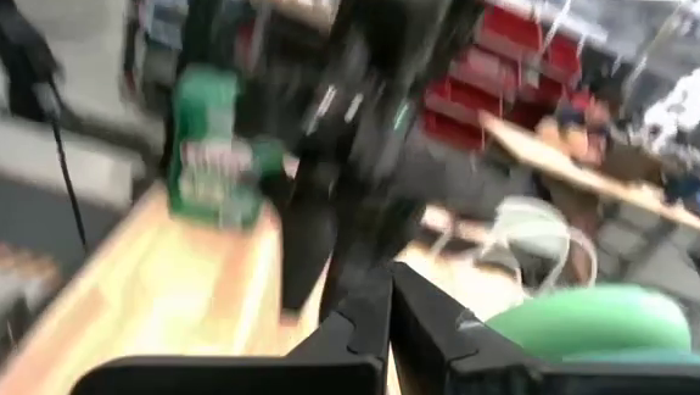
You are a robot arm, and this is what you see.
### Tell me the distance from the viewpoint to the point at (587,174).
2.39 metres

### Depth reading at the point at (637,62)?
3.46 metres

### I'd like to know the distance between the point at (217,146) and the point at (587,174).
2.46 metres

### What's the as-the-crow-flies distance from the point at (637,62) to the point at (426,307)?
4.39 metres

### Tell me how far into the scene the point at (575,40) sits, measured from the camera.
3.36 metres

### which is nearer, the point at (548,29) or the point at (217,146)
the point at (217,146)

